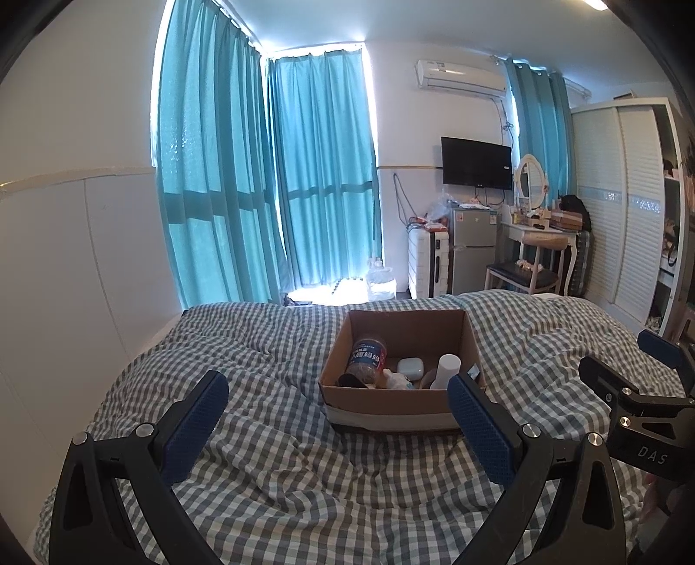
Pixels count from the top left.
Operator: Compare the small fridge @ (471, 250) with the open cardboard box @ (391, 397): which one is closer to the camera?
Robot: It looks like the open cardboard box is nearer.
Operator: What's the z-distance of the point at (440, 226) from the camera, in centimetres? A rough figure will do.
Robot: Somewhere near 194 centimeters.
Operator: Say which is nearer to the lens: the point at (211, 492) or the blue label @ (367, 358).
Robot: The point at (211, 492) is closer to the camera.
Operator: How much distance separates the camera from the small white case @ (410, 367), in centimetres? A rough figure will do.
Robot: Roughly 45 centimeters.
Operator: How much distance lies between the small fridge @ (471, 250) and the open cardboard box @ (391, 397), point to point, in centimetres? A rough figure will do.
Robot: Approximately 198 centimeters.
